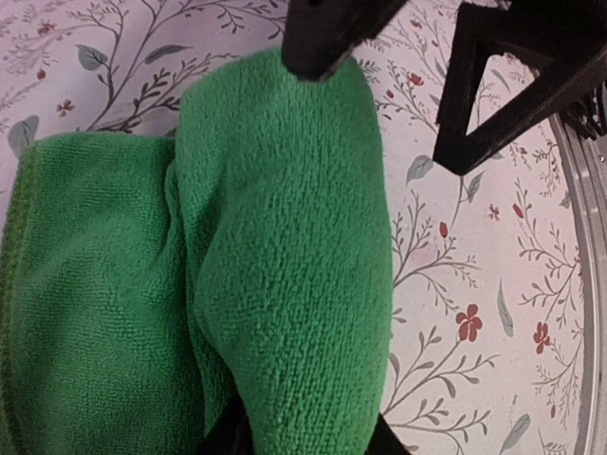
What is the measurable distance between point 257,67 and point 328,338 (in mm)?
81

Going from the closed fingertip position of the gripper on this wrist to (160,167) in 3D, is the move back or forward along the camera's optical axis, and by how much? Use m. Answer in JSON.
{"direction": "forward", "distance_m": 0.020}

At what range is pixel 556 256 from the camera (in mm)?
171

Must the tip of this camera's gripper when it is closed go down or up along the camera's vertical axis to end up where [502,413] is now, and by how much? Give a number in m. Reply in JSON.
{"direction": "down", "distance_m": 0.045}

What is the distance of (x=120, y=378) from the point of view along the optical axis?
0.264ft

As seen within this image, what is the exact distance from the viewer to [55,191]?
0.326 feet

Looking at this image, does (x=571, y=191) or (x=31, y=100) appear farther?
(x=571, y=191)

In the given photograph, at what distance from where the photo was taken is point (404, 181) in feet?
0.511

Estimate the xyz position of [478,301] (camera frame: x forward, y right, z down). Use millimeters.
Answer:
(142, 89, 39)

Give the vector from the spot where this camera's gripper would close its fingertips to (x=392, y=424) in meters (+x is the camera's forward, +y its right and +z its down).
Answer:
(0.018, 0.037, 0.031)

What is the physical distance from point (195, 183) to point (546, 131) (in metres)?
0.293

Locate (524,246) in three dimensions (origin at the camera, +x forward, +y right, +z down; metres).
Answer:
(0.164, 0.136, 0.015)

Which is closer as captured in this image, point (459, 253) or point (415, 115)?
point (459, 253)

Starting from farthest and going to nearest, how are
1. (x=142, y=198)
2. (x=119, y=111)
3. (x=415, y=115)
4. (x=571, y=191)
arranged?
(x=571, y=191), (x=415, y=115), (x=119, y=111), (x=142, y=198)

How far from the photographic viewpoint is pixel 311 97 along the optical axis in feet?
0.274

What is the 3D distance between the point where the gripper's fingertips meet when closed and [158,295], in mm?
54

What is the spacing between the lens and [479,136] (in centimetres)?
9.8

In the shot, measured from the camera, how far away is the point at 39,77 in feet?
0.415

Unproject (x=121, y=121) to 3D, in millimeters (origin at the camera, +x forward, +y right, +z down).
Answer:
(130, -83, -47)

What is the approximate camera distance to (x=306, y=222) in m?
0.071

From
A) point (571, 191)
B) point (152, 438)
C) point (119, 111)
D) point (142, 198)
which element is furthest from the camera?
point (571, 191)

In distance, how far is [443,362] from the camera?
0.126m

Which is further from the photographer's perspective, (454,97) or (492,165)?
(492,165)

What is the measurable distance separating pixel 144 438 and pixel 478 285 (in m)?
0.158

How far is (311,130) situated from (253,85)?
2.7 cm

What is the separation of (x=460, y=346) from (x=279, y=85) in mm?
133

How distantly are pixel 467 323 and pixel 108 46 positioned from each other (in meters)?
0.241
